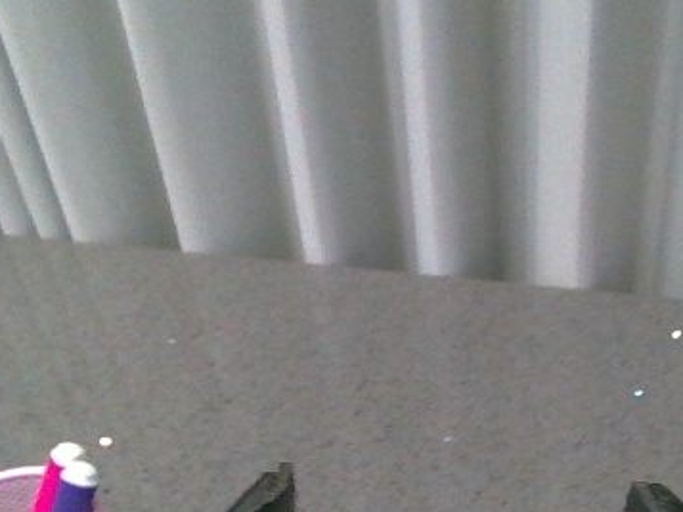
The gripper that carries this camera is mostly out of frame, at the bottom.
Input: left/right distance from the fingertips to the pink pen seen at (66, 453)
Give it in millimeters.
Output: left by 153
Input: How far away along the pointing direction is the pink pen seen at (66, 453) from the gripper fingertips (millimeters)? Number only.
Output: 176
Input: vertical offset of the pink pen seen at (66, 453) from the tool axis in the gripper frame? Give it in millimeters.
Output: down by 136
